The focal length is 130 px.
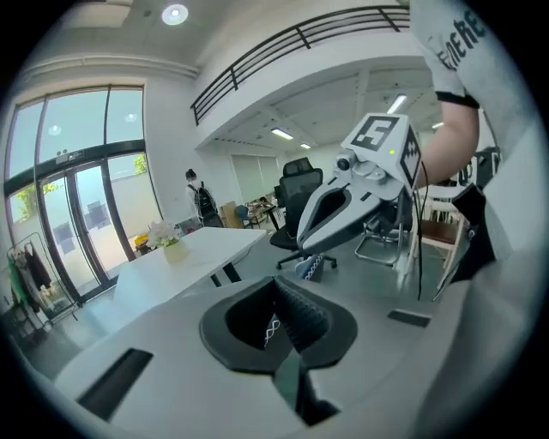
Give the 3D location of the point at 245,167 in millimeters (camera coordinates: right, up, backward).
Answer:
(-1000, 1813, -4564)

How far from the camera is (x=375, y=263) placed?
3.614 ft

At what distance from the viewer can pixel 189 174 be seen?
203.5 centimetres

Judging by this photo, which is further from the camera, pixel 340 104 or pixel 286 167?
pixel 340 104

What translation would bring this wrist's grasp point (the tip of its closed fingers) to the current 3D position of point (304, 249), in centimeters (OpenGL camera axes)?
(2.8, 1.7, -2.8)

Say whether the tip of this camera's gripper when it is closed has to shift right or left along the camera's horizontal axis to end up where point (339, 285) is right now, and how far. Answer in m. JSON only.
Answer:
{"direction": "right", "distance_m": 0.606}

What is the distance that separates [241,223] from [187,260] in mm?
3558

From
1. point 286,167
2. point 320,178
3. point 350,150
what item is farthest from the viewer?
point 286,167

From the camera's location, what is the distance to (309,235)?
0.474 ft

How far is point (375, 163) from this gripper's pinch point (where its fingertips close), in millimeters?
158

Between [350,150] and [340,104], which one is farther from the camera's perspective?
[340,104]

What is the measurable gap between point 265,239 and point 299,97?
303.8cm

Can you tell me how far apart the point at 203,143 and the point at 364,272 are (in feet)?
13.526

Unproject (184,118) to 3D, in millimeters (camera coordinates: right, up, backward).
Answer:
(-2338, 2582, -2514)

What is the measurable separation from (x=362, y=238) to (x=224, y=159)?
13.417 feet

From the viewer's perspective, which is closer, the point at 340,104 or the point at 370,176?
the point at 370,176

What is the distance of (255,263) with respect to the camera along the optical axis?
1722 mm

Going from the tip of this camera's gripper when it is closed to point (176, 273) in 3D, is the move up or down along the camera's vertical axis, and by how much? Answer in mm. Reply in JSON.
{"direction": "down", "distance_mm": 166}

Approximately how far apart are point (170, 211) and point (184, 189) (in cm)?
64.2

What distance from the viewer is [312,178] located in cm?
135.1

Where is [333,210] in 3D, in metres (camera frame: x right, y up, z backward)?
(0.092, 0.009, -0.187)

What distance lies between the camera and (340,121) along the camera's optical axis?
11.168 ft

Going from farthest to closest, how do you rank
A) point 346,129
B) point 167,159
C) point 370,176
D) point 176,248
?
point 346,129 > point 167,159 > point 176,248 > point 370,176

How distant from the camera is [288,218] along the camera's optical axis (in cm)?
157.4

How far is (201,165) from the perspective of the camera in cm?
308.8

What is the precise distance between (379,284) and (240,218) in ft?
12.144

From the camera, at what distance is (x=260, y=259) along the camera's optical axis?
70.39 inches
